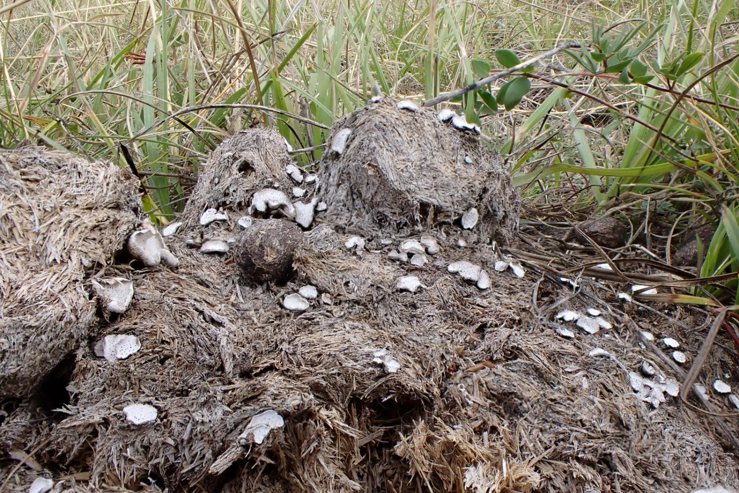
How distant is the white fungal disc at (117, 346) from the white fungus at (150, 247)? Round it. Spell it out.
three centimetres
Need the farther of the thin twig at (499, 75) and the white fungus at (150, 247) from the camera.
the thin twig
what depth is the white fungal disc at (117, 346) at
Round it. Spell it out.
fourteen centimetres
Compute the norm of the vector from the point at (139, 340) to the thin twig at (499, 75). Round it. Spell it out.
twelve centimetres
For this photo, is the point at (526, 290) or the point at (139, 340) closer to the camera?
the point at (139, 340)
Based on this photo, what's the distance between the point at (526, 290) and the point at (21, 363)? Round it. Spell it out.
twelve centimetres
